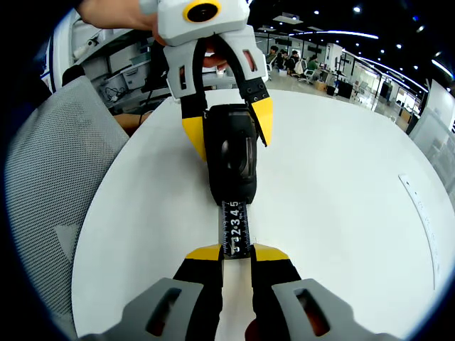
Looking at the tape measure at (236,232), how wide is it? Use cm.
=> approximately 2.2 centimetres
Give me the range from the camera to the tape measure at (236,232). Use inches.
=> approximately 4.8 inches
